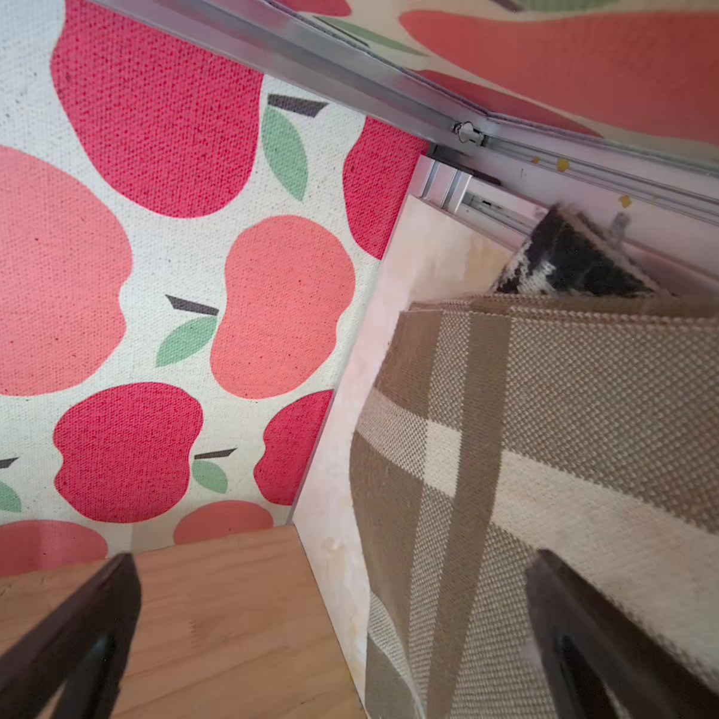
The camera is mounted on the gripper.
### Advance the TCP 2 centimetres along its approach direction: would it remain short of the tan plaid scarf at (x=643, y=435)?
yes

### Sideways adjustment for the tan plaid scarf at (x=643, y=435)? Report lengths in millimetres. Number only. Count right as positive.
102

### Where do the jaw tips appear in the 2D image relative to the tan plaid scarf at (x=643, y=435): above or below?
below

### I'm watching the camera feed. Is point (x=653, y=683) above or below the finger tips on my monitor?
below

